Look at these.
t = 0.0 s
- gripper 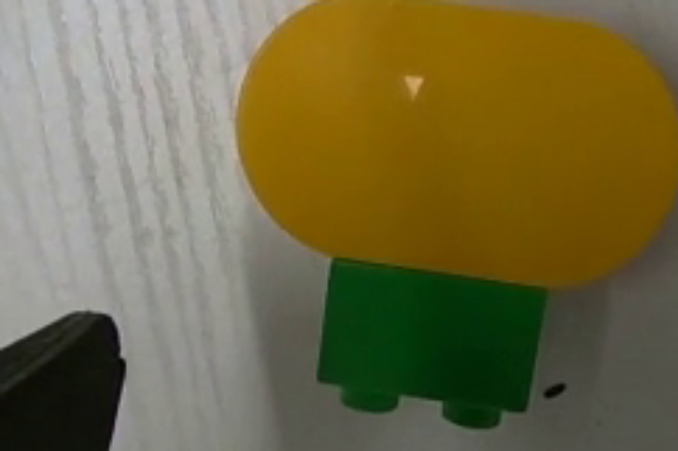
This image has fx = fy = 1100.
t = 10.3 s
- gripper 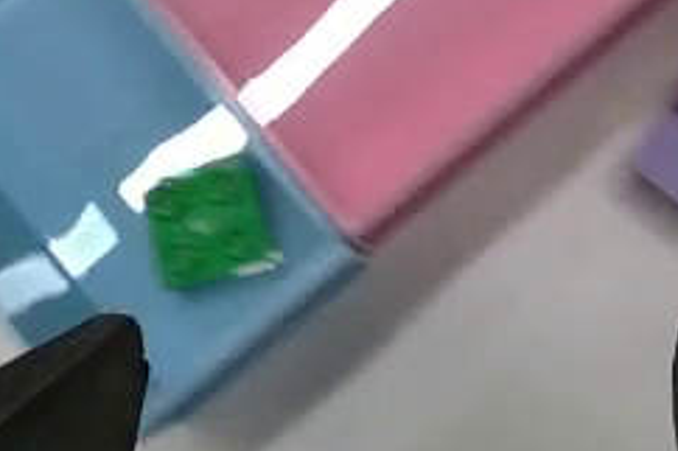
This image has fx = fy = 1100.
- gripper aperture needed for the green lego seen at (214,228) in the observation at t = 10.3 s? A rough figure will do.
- It's about 3 centimeters across.
